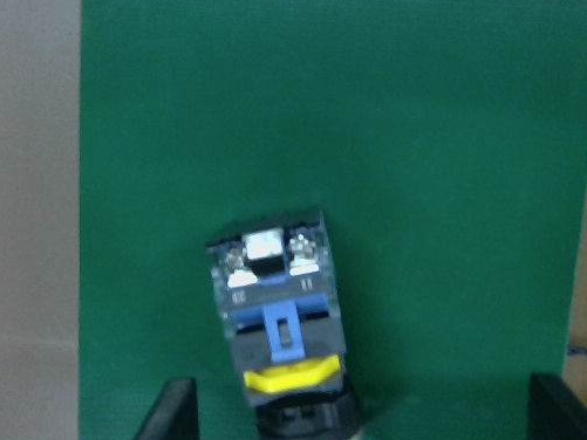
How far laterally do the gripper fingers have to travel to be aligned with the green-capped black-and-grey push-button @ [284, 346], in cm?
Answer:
Left: 2.1 cm.
